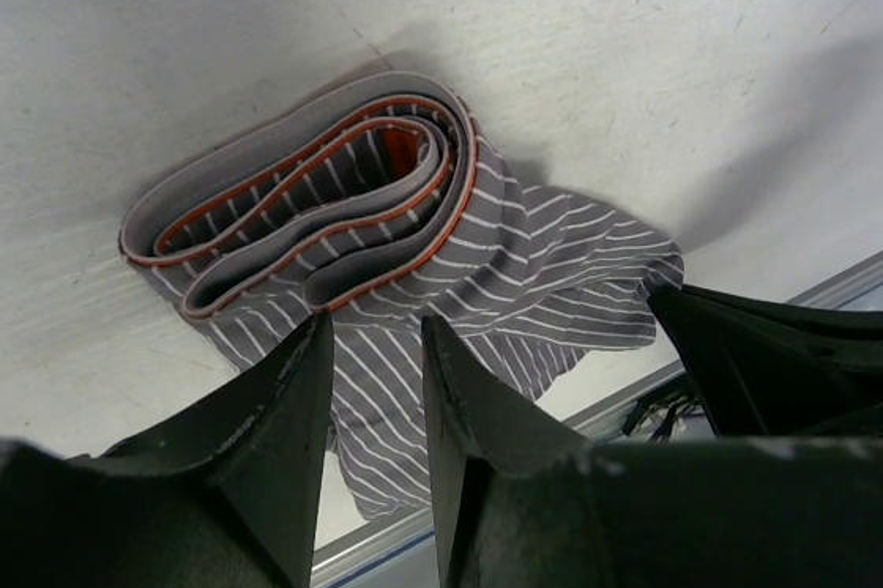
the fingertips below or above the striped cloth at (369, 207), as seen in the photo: below
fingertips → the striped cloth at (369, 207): 3 centimeters
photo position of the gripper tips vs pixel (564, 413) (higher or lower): higher
